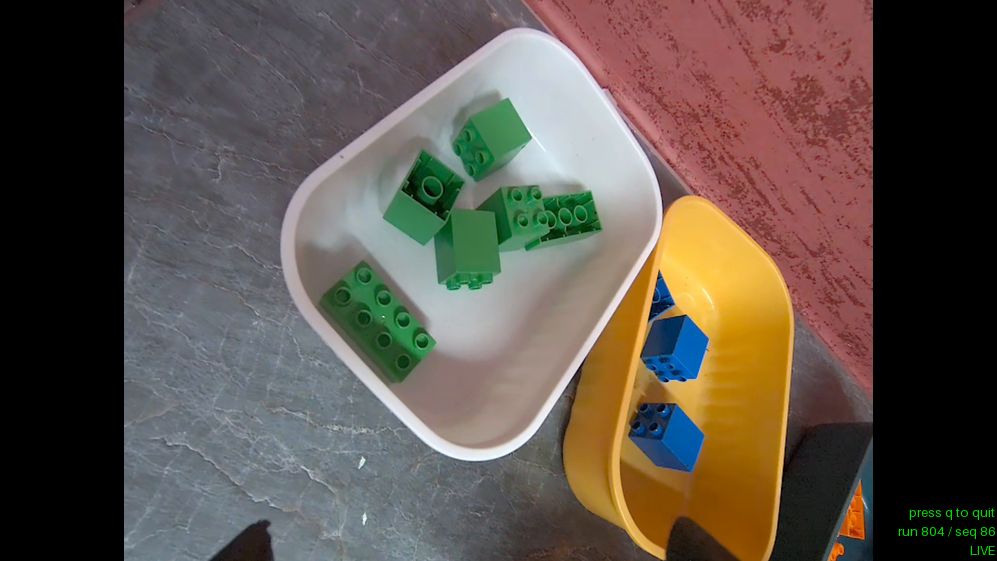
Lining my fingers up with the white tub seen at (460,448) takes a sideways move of 0.3 cm to the left.
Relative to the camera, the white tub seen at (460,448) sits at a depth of 19.4 cm.
